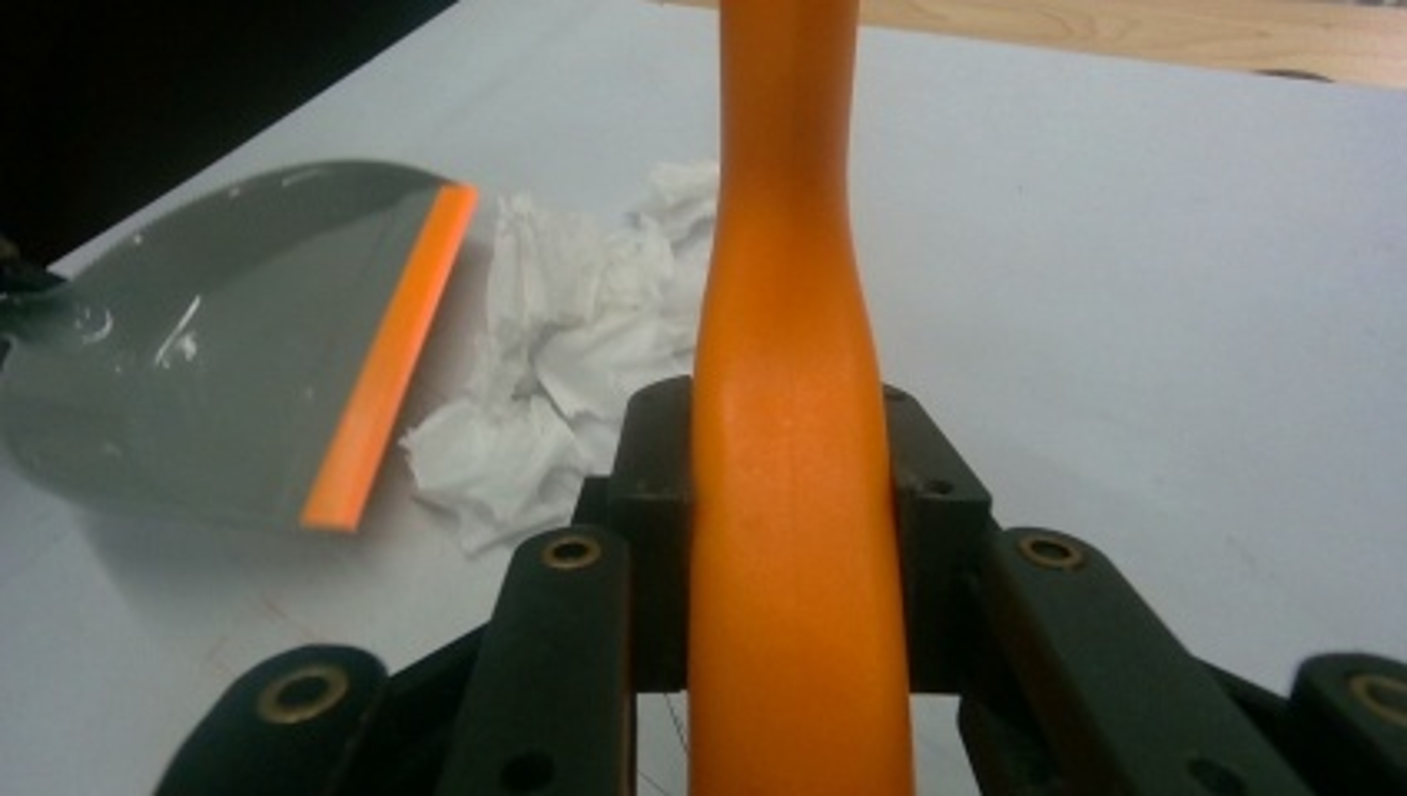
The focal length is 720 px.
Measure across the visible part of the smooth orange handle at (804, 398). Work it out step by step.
Physical span ≈ 2.3 cm
Edge pixels: (695, 398), (881, 398)
Span in pixels = 881 - 695 = 186 px
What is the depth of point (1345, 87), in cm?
28.2
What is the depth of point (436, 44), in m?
0.522
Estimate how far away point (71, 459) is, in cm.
29.8
